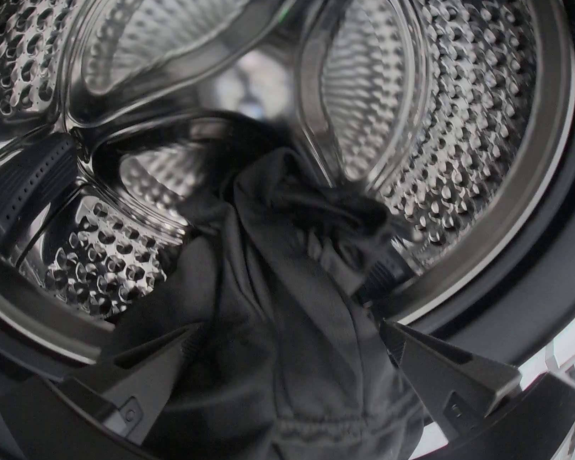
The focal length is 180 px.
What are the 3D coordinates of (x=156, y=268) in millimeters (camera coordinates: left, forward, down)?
(180, 218, 53)

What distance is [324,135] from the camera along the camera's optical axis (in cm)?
21.3

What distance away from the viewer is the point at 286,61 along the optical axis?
13.6 centimetres

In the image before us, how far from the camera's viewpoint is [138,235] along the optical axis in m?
0.219

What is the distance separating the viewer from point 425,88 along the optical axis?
0.616 feet

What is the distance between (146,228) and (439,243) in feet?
1.341

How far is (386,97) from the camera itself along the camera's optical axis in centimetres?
22.6

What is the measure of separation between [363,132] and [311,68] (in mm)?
135

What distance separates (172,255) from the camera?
0.244 m

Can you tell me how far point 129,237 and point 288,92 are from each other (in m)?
0.267

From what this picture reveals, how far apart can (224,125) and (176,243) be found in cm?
19.6

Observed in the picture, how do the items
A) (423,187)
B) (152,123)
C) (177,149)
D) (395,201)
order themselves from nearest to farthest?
(152,123), (177,149), (423,187), (395,201)

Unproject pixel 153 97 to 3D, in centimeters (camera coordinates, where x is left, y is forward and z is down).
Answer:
(13.7, 13.8, -13.6)

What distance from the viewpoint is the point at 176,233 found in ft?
0.883

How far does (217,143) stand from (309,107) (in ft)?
0.358

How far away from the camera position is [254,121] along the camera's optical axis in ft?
0.573

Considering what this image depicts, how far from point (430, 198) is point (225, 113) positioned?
0.903 ft

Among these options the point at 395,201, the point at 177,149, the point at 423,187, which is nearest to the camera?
the point at 177,149

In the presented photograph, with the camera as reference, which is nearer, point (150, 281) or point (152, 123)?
point (152, 123)

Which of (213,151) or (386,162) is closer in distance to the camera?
(213,151)

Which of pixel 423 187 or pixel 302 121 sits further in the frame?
pixel 423 187

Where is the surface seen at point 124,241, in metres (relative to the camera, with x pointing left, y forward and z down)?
(0.216, 0.196, 0.015)

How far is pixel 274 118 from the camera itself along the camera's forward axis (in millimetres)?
176
